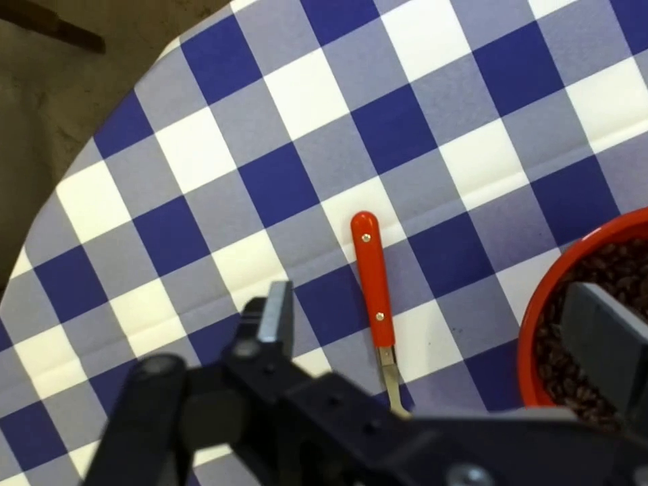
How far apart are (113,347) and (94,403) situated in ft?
0.146

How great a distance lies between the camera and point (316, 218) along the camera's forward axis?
31.9 centimetres

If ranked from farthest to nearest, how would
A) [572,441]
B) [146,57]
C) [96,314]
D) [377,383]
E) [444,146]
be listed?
[146,57], [96,314], [377,383], [444,146], [572,441]

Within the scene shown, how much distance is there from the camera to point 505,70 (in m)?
0.294

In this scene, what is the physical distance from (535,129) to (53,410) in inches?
14.90

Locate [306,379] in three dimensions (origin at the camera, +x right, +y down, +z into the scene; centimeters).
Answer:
(-0.3, 2.7, 9.8)

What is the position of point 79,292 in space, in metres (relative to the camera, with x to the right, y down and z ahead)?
(-0.170, 0.035, 0.347)

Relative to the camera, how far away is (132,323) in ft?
1.129

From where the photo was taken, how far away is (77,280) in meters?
0.347

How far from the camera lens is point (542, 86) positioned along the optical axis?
292 millimetres

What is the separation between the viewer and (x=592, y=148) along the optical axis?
0.958ft

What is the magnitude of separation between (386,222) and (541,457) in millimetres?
233

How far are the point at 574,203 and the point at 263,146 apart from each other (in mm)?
195

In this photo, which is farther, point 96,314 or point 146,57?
point 146,57

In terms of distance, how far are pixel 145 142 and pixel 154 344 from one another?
0.137 meters

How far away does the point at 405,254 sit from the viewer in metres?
0.313

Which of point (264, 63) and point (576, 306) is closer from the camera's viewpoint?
point (576, 306)

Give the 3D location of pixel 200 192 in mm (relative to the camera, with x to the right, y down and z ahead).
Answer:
(-82, -34, 328)

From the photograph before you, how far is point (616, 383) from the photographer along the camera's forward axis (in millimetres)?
131

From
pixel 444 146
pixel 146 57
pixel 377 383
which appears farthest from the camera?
pixel 146 57

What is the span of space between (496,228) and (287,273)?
0.135 metres

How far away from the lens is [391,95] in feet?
1.000

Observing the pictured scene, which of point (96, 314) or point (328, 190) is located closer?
point (328, 190)
